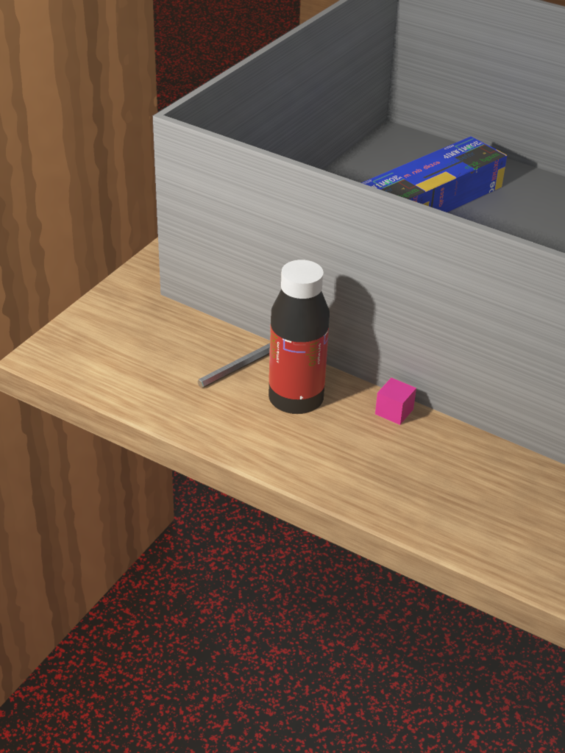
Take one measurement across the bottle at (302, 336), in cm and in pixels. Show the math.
True span ≈ 4.2 cm
Endpoints: (270, 335), (327, 337)
Apparent span = √((327 - 270)² + (337 - 335)²) = 57 px
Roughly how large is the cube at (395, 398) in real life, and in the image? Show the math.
True span ≈ 3.1 cm
Endpoints: (387, 419), (403, 382)
Apparent span = √((403 - 387)² + (419 - 382)²) = 40 px
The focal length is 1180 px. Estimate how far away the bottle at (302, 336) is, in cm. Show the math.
Distance = focal length × true span / apparent span = 1180 × 4.2 / 57 = 86.9 cm
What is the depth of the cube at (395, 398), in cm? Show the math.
Distance = focal length × true span / apparent span = 1180 × 3.1 / 40 = 91.5 cm
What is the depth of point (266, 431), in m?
0.887
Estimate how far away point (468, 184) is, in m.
1.130
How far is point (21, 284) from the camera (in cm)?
145.2
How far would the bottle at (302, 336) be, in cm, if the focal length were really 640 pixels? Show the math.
Distance = focal length × true span / apparent span = 640 × 4.2 / 57 = 47.2 cm
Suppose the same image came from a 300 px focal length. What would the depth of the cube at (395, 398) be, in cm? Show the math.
Distance = focal length × true span / apparent span = 300 × 3.1 / 40 = 23.2 cm
